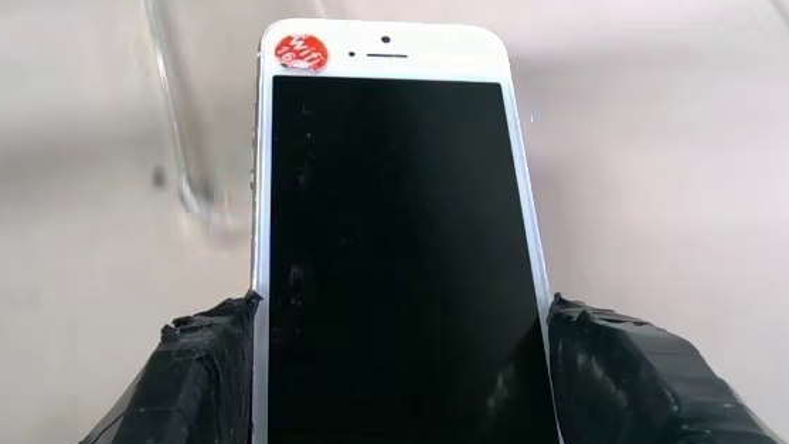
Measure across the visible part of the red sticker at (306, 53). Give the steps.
Real size ≈ 1.2 cm
Endpoints: (275, 53), (327, 53)
Size in pixels = 327 - 275 = 52 px
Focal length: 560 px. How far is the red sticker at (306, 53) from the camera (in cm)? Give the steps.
Depth = focal length × real size / size in pixels = 560 × 1.2 / 52 = 12.9 cm
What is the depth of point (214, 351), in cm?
7.6
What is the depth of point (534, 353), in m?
0.099
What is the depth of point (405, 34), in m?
0.129
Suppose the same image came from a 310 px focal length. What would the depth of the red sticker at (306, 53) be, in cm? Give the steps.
Depth = focal length × real size / size in pixels = 310 × 1.2 / 52 = 7.2 cm
